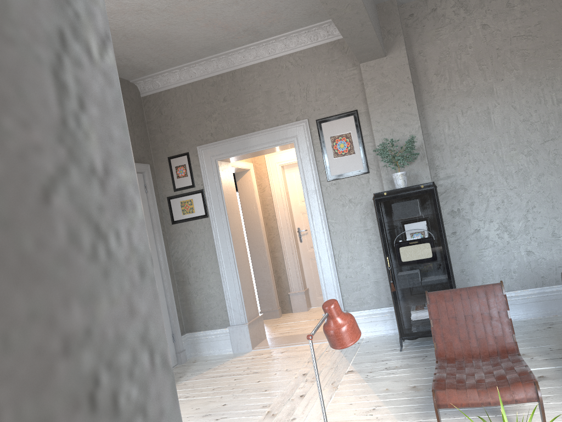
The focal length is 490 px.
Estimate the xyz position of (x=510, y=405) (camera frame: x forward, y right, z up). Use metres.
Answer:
(2.97, 1.27, -1.19)

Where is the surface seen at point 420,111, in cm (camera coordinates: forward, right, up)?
(492, 120, 101)

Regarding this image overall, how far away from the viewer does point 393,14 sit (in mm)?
4762

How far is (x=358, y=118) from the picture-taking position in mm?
5080

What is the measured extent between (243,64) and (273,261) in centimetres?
308

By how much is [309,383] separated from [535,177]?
285cm

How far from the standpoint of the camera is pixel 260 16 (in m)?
4.58

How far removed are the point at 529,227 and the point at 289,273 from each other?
3605 millimetres

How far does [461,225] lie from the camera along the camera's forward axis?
4.85 meters

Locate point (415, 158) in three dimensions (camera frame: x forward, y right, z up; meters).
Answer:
(4.59, 1.07, 0.50)

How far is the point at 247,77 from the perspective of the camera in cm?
542

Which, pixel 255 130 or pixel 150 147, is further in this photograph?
pixel 150 147

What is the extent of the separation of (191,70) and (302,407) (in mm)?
3855

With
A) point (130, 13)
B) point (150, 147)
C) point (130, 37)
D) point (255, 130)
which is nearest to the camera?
point (130, 13)

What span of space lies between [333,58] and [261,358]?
10.7 feet

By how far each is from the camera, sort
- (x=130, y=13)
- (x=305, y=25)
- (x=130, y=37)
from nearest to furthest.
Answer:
1. (x=130, y=13)
2. (x=130, y=37)
3. (x=305, y=25)

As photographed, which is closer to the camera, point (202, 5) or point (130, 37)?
point (202, 5)

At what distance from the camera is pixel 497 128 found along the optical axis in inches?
186

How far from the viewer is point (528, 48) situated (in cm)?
462

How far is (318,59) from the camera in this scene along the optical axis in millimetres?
5188

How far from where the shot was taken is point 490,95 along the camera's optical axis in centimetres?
473

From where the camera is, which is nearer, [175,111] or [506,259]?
[506,259]

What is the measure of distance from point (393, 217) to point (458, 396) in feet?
7.12
